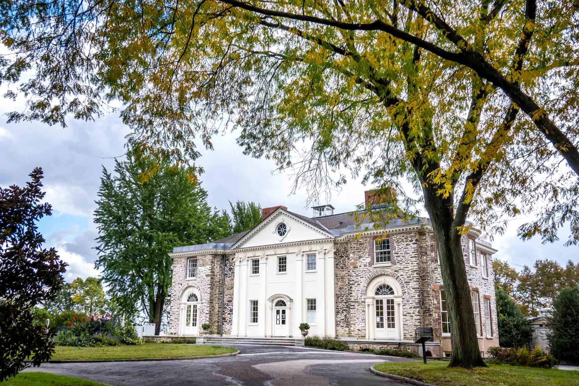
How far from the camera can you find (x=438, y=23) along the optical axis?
8.47m

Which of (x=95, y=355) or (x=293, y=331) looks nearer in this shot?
(x=95, y=355)

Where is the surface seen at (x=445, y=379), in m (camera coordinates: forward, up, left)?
(9.99, -4.15, -3.47)

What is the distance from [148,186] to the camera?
3428 cm

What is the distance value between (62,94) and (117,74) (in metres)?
1.39

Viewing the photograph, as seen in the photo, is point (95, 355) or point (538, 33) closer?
point (538, 33)

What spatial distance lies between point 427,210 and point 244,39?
266 inches

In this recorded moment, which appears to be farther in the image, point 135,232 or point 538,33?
point 135,232

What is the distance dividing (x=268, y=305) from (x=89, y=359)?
16.0 meters

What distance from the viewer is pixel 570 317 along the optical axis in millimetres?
21188

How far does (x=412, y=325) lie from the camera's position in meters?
23.1

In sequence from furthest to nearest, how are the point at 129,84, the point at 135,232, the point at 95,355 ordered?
the point at 135,232
the point at 95,355
the point at 129,84

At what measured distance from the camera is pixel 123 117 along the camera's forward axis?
10.2m

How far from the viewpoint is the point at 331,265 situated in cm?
2716

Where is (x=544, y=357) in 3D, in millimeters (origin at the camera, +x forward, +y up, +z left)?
(14930, -5485, -8488)

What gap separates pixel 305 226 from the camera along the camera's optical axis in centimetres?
2883

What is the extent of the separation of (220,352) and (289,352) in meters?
3.21

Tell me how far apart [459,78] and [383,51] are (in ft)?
6.30

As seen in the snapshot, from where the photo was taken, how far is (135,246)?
3284 centimetres

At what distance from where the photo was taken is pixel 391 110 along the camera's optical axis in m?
10.6

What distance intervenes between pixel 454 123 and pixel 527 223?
3090 millimetres

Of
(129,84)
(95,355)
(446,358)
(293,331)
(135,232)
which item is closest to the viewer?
(129,84)

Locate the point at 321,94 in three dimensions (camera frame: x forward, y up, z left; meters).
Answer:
(11.91, 2.61, -0.86)
